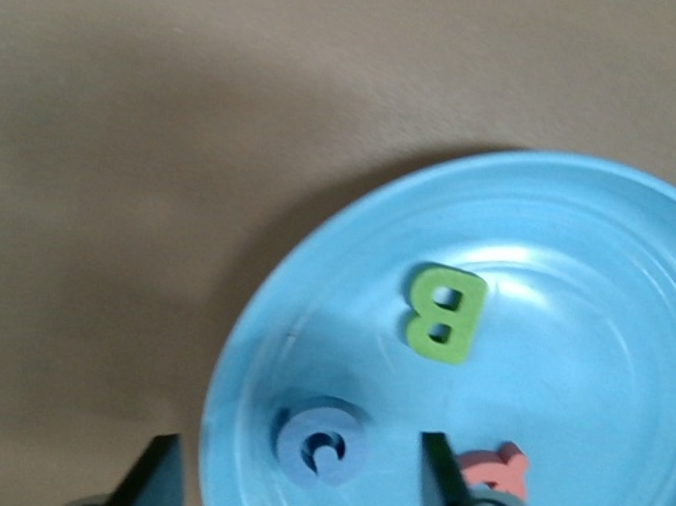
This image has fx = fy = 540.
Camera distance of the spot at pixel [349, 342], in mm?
182 mm
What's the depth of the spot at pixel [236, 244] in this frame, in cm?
17.8 cm
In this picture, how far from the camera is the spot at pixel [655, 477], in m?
0.201 m
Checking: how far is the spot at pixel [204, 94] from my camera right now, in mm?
168 mm
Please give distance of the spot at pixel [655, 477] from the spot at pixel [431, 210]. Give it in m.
0.137 m
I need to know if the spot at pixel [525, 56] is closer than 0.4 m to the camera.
yes
